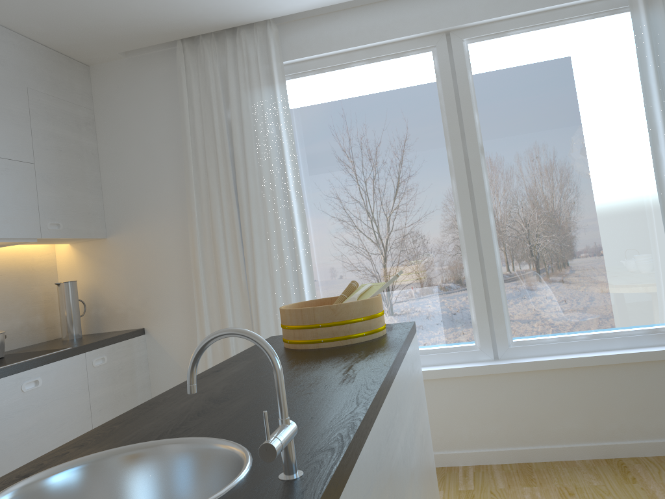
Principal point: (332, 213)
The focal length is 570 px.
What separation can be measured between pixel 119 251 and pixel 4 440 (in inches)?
56.7

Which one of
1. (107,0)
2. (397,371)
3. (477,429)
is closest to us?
(397,371)

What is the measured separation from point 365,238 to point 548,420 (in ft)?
4.64

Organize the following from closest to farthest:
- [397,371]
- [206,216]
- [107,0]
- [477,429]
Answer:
[397,371], [107,0], [477,429], [206,216]

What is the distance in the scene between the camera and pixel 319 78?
3.57 meters

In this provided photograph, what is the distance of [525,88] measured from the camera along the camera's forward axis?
3303mm

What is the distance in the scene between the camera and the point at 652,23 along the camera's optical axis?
10.0 feet

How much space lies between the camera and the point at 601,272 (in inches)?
125

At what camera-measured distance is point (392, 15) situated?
3.39m

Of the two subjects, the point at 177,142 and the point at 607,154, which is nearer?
the point at 607,154

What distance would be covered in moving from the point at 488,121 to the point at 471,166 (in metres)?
0.28

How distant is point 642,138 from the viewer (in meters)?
3.16

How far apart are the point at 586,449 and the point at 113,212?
3122mm

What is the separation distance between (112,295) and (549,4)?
317 centimetres

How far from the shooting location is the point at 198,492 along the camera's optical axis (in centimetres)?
101

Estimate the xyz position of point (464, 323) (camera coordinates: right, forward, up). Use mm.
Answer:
(763, 3320, -635)

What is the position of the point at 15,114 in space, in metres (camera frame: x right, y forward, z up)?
(-1.71, 3.09, 0.53)

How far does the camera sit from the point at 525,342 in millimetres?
3228

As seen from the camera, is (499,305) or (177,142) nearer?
(499,305)

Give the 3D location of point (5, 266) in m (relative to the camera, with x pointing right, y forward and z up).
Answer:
(-1.92, 3.38, -0.31)

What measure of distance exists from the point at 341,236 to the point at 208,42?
1465mm

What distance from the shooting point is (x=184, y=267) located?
361cm
